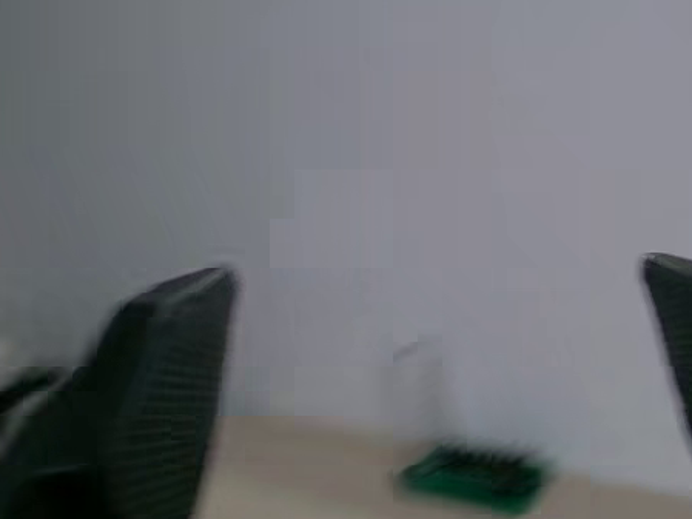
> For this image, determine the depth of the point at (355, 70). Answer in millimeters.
I'd estimate 807mm.
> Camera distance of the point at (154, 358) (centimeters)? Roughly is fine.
Estimated at 7cm.
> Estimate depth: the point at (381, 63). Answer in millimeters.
Its depth is about 787mm.
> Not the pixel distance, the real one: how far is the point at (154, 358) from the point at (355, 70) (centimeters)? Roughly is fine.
They're about 78cm apart.
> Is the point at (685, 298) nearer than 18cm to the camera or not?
yes
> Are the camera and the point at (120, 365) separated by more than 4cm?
yes
